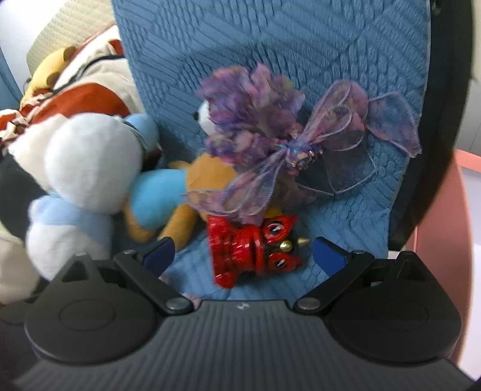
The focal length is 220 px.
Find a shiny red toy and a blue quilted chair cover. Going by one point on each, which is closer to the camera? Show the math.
Shiny red toy: pixel (266, 249), depth ≈ 16.4 cm
Blue quilted chair cover: pixel (375, 44), depth ≈ 12.1 cm
Depths: 12.1 < 16.4
Closer to the camera: blue quilted chair cover
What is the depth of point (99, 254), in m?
0.205
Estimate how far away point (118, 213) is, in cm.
23.2
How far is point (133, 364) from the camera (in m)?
0.033
